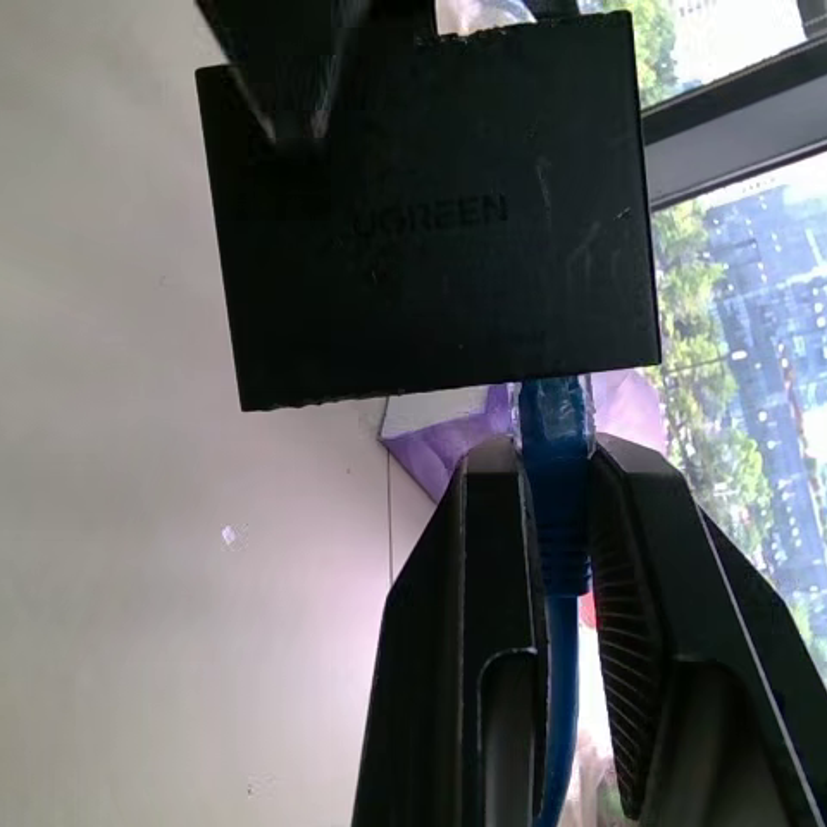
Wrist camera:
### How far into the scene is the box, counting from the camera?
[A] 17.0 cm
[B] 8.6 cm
[B]

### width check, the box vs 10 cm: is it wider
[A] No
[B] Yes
[A]

